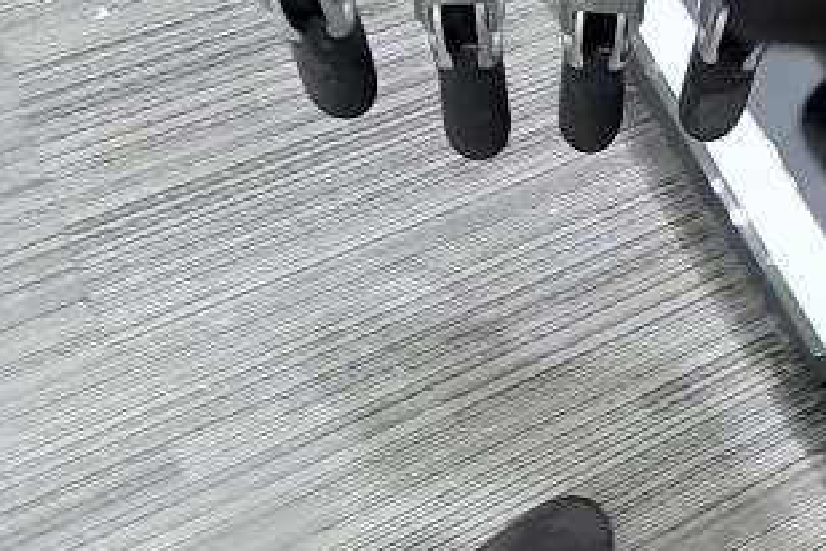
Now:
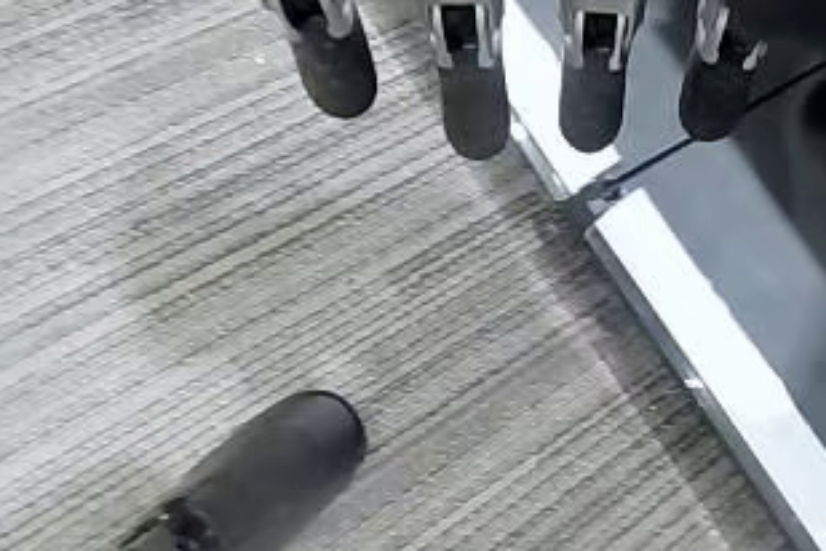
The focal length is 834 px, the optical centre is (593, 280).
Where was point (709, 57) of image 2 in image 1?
on the gripper
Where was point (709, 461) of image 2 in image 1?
out of view
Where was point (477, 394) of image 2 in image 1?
[714, 516]
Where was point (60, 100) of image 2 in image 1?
[399, 234]
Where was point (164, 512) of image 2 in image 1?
out of view
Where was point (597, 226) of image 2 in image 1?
out of view
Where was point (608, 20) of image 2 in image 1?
on the gripper
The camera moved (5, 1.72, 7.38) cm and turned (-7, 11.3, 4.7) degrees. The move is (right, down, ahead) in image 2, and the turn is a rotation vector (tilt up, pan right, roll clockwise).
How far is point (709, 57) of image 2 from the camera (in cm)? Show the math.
In image 1: it moves with the camera, so can't triangulate
Estimated depth ≈ 16.4 cm
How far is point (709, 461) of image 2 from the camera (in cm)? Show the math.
In image 1: out of view, so can't triangulate
Estimated depth ≈ 54.7 cm
